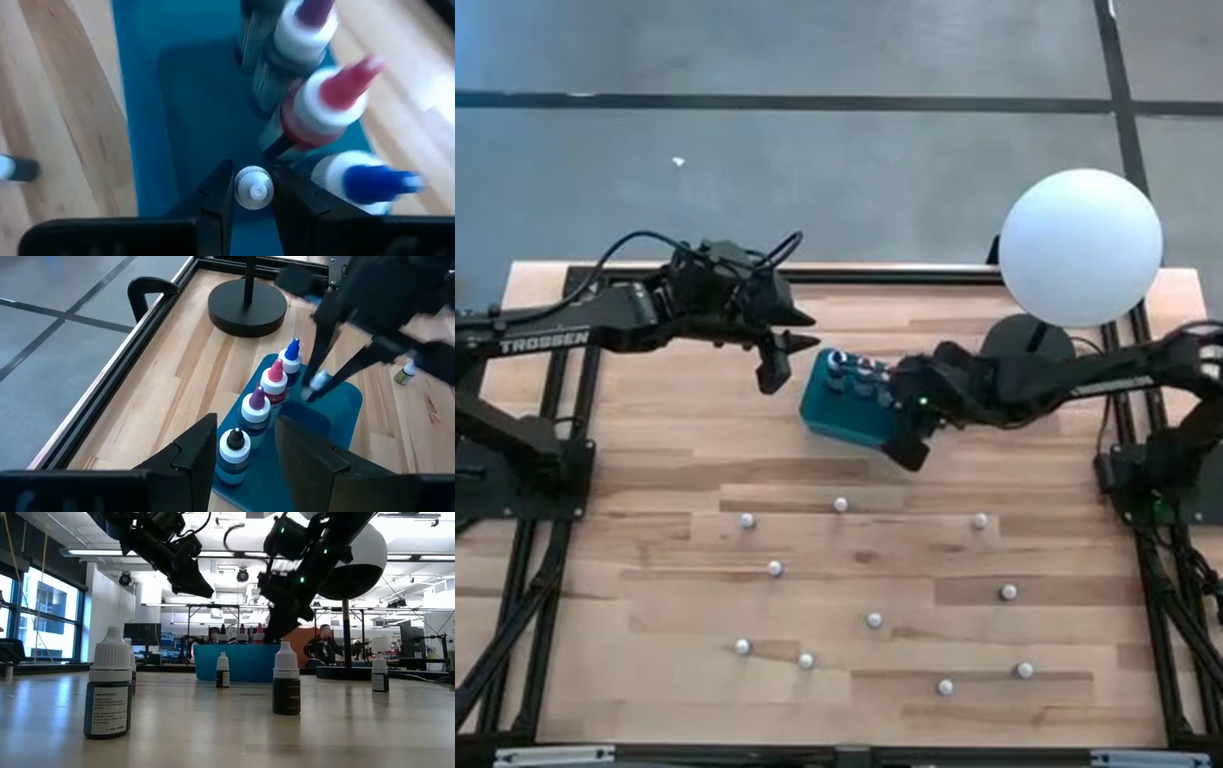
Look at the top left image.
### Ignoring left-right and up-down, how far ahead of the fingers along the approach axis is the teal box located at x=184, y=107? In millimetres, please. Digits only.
93

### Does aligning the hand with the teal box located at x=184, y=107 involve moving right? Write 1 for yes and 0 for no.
0

